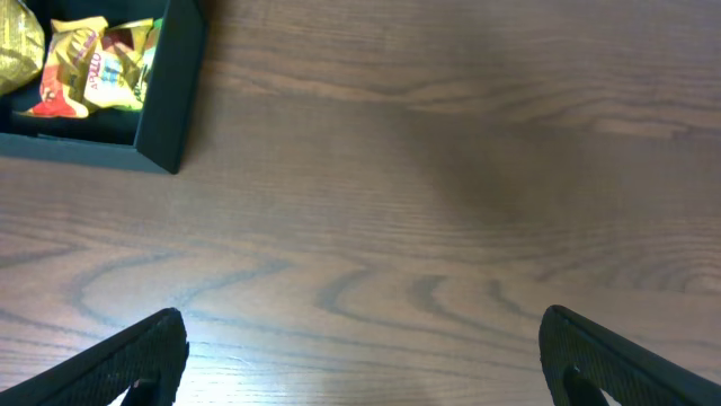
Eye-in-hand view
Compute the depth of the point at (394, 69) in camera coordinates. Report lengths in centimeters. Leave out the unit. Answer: 41.7
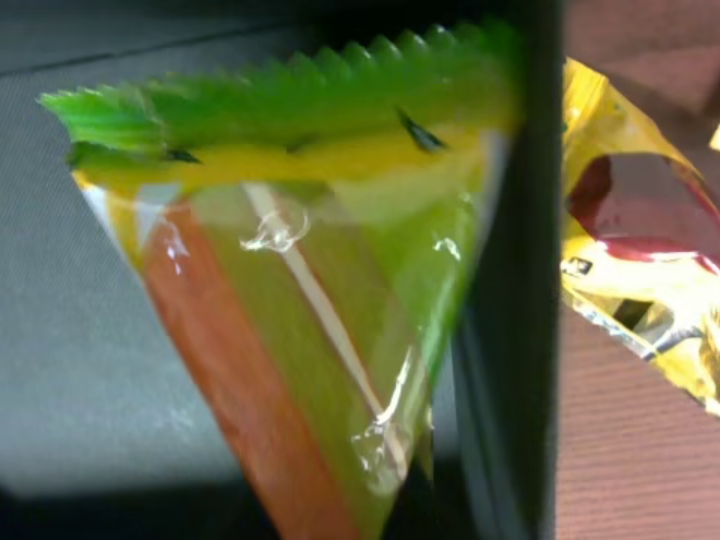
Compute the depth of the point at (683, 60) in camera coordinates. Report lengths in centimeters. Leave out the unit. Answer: 12.6
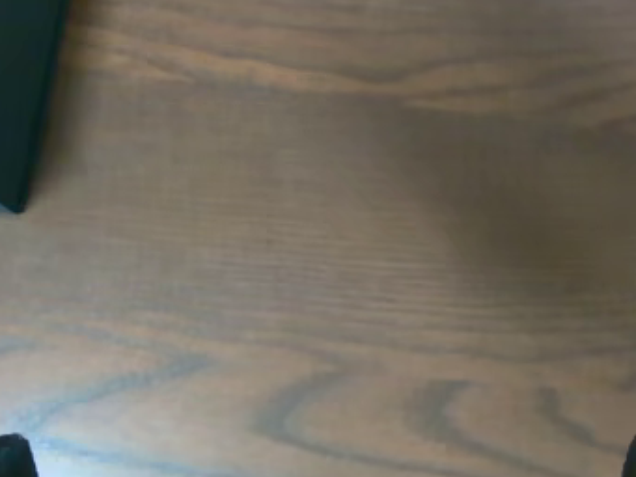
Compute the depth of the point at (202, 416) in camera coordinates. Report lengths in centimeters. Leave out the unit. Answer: 35.1
